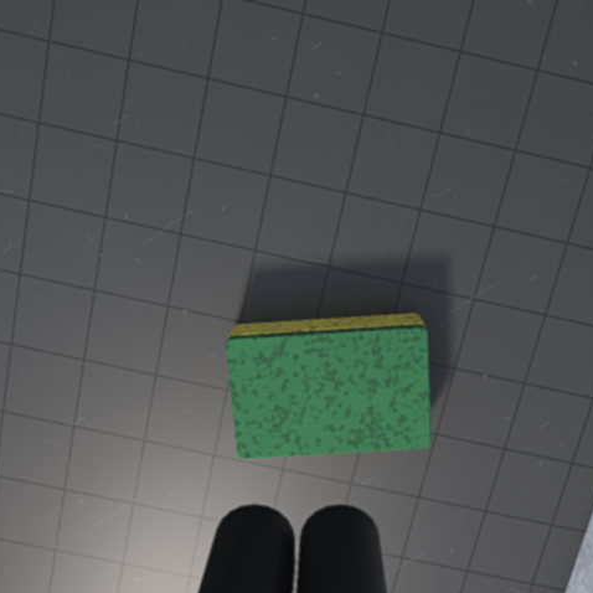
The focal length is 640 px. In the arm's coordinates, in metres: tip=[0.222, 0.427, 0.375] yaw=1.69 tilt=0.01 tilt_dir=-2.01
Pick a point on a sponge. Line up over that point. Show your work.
Sponge: pixel (330, 386)
Going straight down, the gripper lands at: (321, 273)
Gap right in the picture ≈ 0.005 m
Gap up in the picture ≈ -0.059 m
Picture right, in the arm's axes = (cos(yaw), sin(yaw)) = (cos(1.69), sin(1.69)) = (-0.119, 0.993)
Picture up, in the arm's axes = (-sin(yaw), cos(yaw)) = (-0.993, -0.119)
Move = gap right × picture right + gap up × picture up = 0.005 × (-0.119, 0.993) + (-0.059) × (-0.993, -0.119) = (0.058, 0.012) m
Target = tip + move = (0.222, 0.427) + (0.058, 0.012) = (0.280, 0.439) m
Distance to move = √(0.058² + 0.012²) = 0.059 m
Lined up before moving (within 0.02 m)? 0.059 ≥ 0.02, so no
